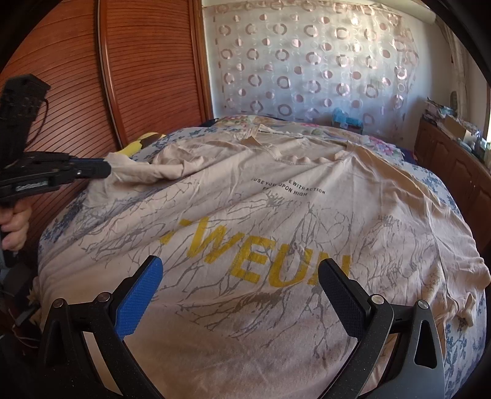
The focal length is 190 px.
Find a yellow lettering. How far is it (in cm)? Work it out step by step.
Location: (244, 254)
Edge pixels: (238, 251), (265, 263)
Size in the image = √((265 − 238)² + (263 − 251)²) = 30 px
Physical size ≈ 2.5 cm
Distance = focal length × physical size / size in the image = 190 × 2.5 / 30 = 15.8 cm
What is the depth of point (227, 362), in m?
0.088
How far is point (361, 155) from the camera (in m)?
0.276
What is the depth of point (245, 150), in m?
0.293
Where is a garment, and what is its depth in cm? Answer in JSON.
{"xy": [239, 319], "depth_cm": 11.3}
